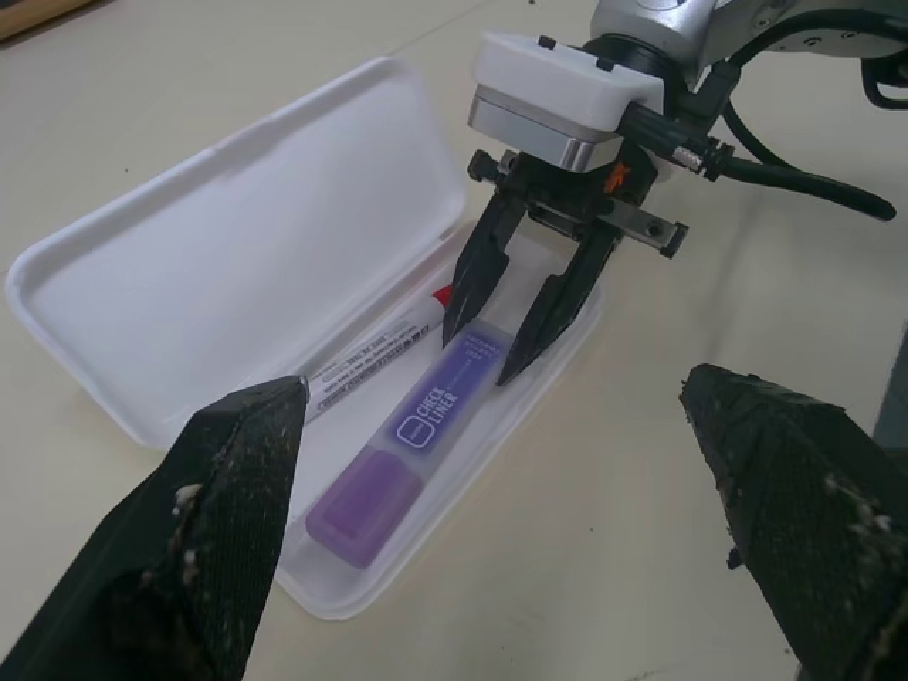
In reality, the purple marker at 366,502 is 2.9 cm wide.
The object referred to as the purple marker at 366,502 is roughly 11.9 cm long.
Along the camera's viewing axis, the red marker at 351,369 is 26.5 cm out.
